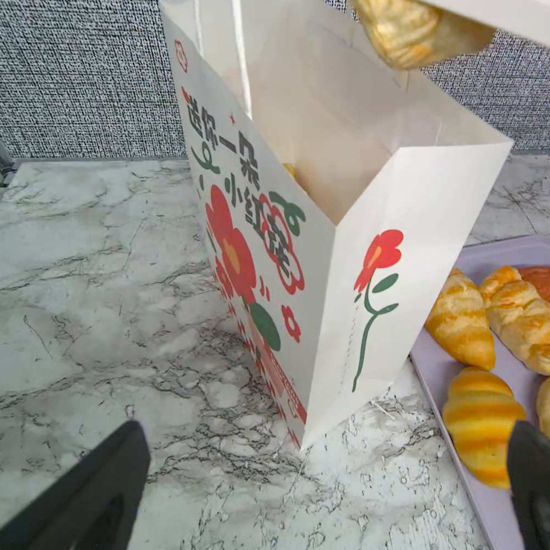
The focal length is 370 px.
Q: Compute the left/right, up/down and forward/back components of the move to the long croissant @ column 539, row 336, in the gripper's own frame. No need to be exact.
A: right: 22 cm / down: 16 cm / forward: 22 cm
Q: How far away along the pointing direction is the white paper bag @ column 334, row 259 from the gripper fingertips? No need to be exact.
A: approx. 8 cm
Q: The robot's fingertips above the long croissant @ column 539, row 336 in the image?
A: nope
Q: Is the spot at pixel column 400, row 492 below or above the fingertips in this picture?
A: below
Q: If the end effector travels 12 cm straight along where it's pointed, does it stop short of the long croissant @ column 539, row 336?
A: yep
